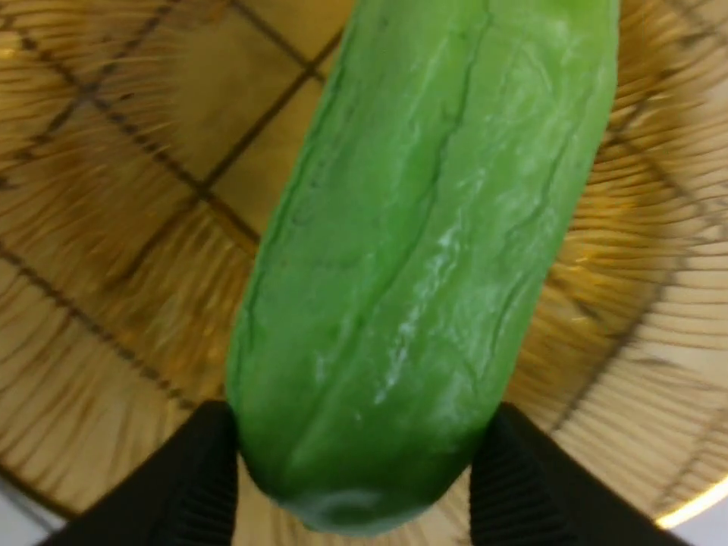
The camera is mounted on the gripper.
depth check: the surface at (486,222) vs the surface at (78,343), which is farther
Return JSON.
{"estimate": "surface at (78,343)"}
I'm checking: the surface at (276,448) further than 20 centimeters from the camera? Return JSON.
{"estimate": false}
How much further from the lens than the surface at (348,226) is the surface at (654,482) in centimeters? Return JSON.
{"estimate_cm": 7.4}
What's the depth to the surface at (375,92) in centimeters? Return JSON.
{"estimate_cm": 9.4}
